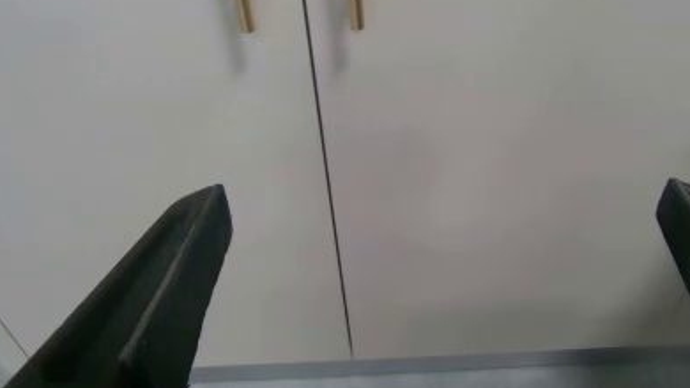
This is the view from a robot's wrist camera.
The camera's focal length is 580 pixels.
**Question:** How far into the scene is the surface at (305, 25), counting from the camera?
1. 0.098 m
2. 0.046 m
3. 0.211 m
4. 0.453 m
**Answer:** 4

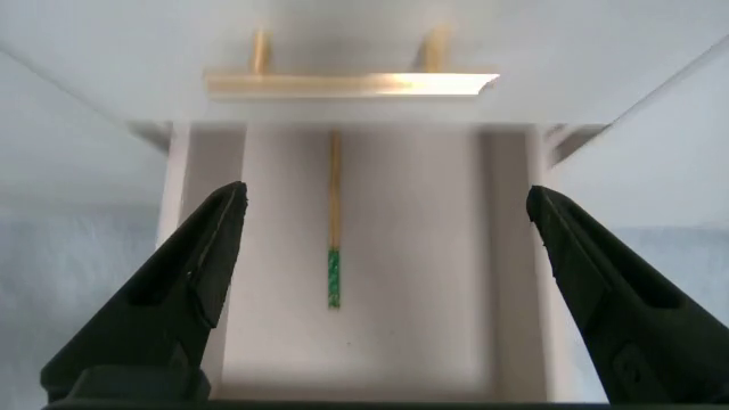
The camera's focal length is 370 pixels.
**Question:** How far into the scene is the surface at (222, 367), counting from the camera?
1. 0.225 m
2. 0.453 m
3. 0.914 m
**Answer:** 2

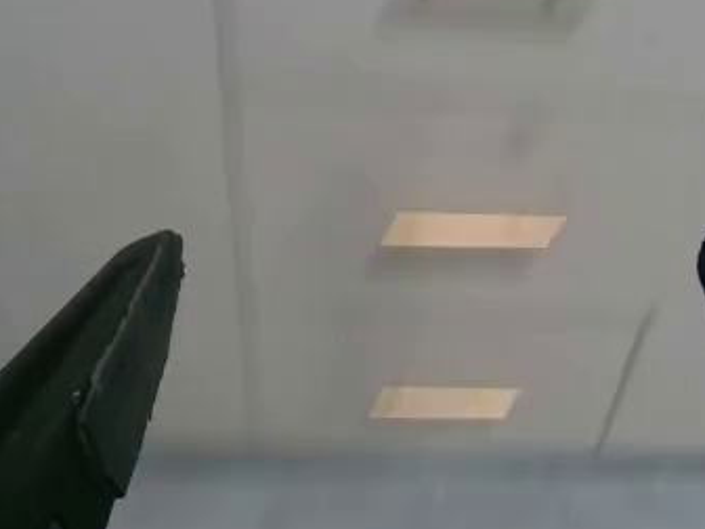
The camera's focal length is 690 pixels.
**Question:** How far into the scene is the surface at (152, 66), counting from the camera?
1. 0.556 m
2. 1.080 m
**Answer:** 1

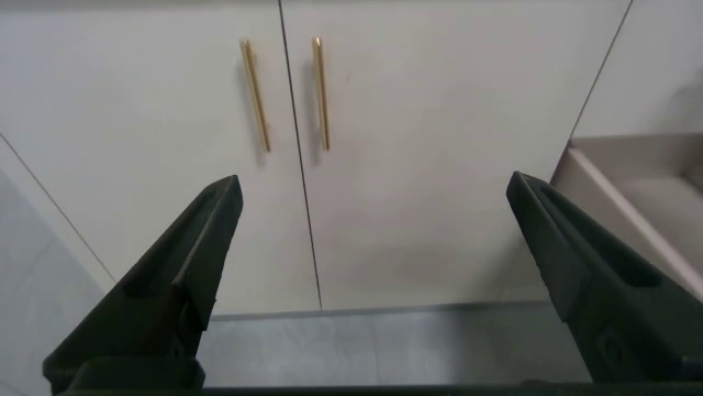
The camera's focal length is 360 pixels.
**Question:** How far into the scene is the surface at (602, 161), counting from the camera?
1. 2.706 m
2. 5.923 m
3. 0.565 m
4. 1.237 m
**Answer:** 3

